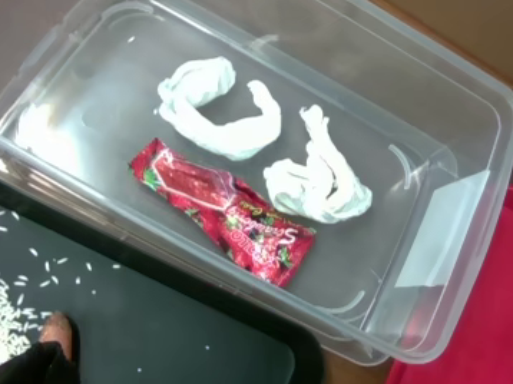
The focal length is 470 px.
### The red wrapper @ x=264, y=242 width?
Approx. 4.3 cm

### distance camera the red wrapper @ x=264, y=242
Approx. 32.2 cm

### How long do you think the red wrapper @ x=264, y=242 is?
Approx. 13.4 cm

